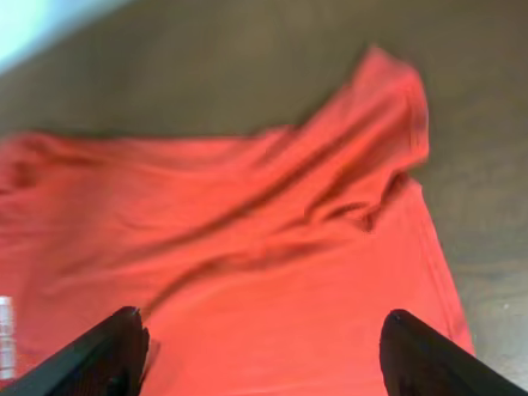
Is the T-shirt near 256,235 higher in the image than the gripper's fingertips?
yes
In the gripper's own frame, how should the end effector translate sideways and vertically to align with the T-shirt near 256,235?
0.7 centimetres to the left, 13.9 centimetres down
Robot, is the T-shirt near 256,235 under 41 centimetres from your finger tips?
yes
